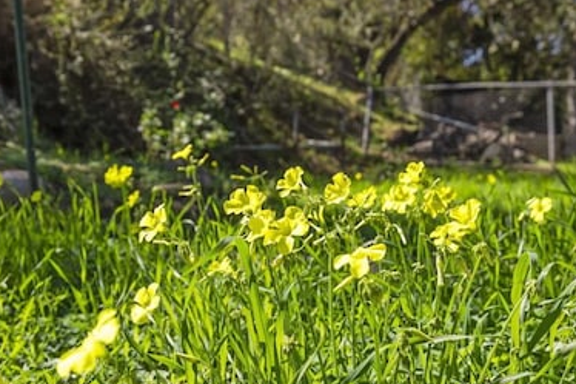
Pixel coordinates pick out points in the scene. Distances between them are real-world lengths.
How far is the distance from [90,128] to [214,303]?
6341 millimetres

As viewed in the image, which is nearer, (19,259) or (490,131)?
(19,259)

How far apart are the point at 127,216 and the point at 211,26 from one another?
6.55 metres

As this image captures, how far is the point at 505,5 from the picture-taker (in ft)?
55.3

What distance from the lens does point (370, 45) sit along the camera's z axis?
10.3m

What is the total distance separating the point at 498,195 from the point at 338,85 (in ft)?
26.0

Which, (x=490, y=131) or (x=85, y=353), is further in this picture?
(x=490, y=131)

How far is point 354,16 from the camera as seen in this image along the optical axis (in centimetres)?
1072

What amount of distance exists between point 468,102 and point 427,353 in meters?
13.1

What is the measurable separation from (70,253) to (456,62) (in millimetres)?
16175

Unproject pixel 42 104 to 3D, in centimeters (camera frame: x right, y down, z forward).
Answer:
(-217, -78, 770)

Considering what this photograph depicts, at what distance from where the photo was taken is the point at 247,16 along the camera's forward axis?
342 inches

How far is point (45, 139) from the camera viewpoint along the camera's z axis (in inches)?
289

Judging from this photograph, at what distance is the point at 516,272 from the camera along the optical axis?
139 centimetres

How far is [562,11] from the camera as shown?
1677 centimetres

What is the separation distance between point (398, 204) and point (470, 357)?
0.35 metres

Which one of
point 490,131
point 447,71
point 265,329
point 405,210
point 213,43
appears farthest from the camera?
point 447,71

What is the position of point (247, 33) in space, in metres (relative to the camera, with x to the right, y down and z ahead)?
(-0.41, -1.56, 8.79)

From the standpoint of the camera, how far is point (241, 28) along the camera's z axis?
8.74 m

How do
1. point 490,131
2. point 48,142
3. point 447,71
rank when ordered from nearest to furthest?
1. point 48,142
2. point 490,131
3. point 447,71

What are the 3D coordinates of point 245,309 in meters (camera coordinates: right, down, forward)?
(-0.07, 0.19, 1.40)

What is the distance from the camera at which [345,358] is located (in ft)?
4.71

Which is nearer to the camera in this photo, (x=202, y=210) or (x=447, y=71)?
(x=202, y=210)
